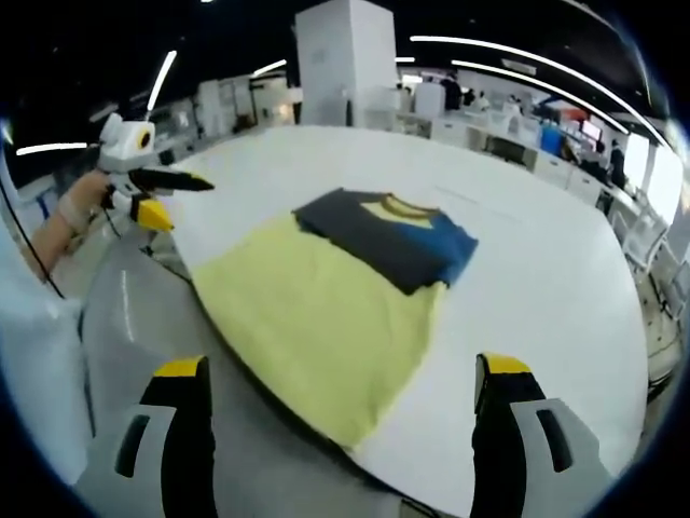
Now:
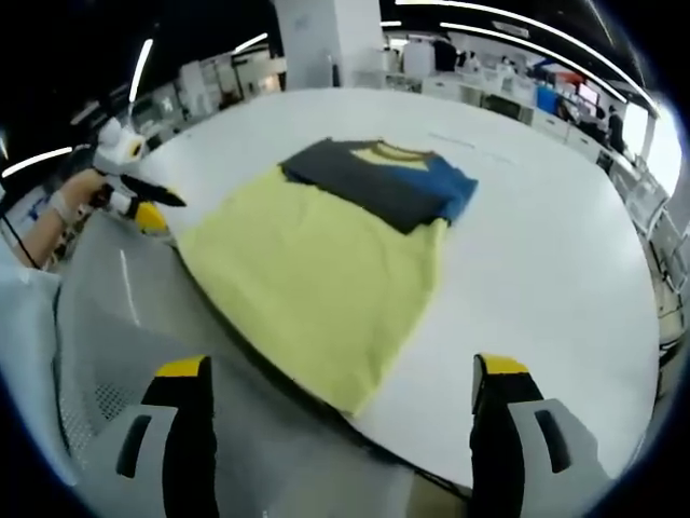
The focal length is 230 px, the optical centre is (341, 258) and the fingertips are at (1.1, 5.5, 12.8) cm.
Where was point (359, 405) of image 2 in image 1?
[358, 442]
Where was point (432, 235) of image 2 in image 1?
[432, 298]
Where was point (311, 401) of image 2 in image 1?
[312, 434]
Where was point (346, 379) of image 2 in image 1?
[346, 420]
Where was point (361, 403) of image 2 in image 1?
[360, 440]
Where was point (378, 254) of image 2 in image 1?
[381, 312]
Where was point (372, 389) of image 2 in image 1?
[370, 429]
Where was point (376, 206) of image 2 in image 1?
[382, 265]
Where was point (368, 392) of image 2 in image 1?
[366, 432]
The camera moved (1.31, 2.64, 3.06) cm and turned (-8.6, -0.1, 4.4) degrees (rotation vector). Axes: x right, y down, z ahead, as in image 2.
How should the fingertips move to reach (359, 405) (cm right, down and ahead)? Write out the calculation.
Match in image 1: (358, 442)
Lens distortion: too large to triangulate
Estimated depth ≈ 14.8 cm
Right of the camera ≈ 1.4 cm
Down from the camera ≈ 11.1 cm
Offset = (right, down, depth) - fingertips = (1.4, 11.1, 14.8) - (1.1, 5.5, 12.8) = (0.3, 5.6, 2.0) cm
Is that point where the fingertips would close? no
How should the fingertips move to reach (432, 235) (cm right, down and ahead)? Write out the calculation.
Match in image 1: (432, 298)
Lens distortion: too large to triangulate
Estimated depth ≈ 25.4 cm
Right of the camera ≈ 10.7 cm
Down from the camera ≈ -2.7 cm
Offset = (right, down, depth) - fingertips = (10.7, -2.7, 25.4) - (1.1, 5.5, 12.8) = (9.6, -8.2, 12.6) cm
Is that point where the fingertips would close? no
